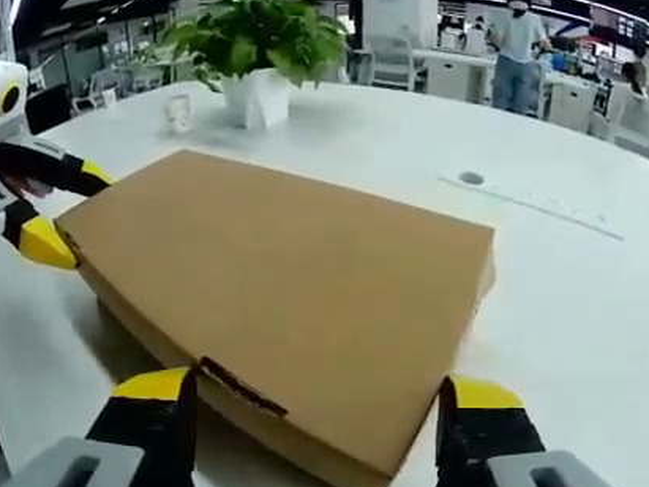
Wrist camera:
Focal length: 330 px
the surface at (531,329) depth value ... 0.228 m.
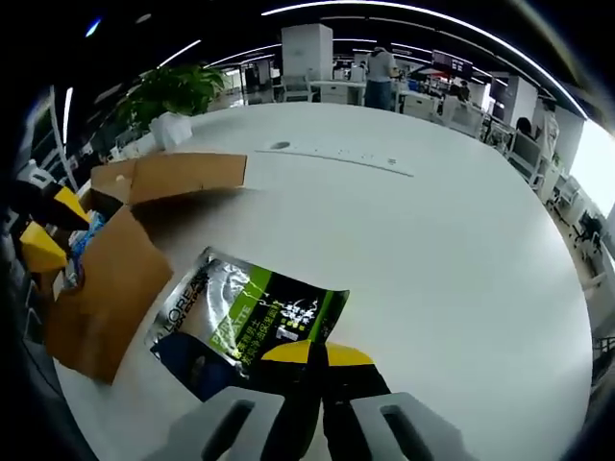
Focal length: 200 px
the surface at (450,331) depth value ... 0.126 m.
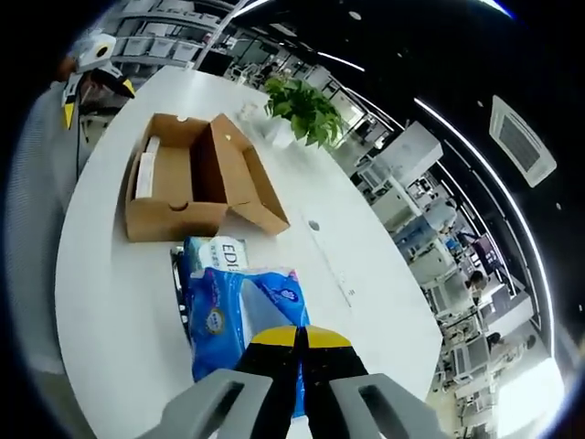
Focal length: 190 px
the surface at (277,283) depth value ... 0.145 m.
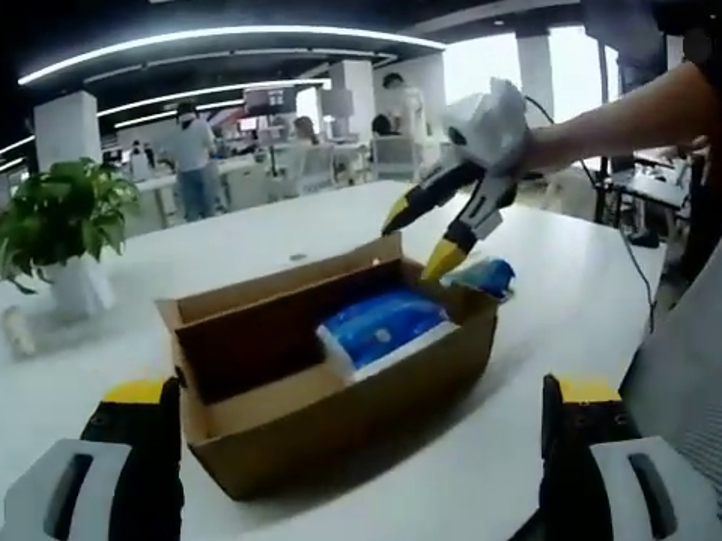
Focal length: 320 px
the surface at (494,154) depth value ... 0.253 m.
